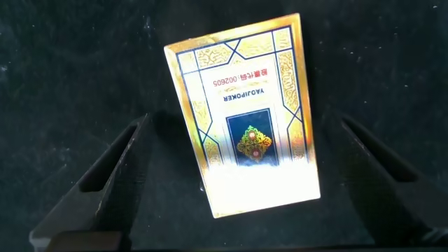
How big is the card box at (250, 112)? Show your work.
Physical span ≈ 9.6 cm
Edge pixels: (231, 29), (273, 206)
Apparent span = √((273 - 231)² + (206 - 29)²) = 182 px
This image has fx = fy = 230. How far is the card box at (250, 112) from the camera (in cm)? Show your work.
Distance from the camera = focal length × physical span / apparent span = 230 × 9.6 / 182 = 12.1 cm
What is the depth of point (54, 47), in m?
0.113
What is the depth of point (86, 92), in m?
0.120
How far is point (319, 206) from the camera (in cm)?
14.2
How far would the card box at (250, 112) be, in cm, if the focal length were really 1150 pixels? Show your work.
Distance from the camera = focal length × physical span / apparent span = 1150 × 9.6 / 182 = 60.7 cm
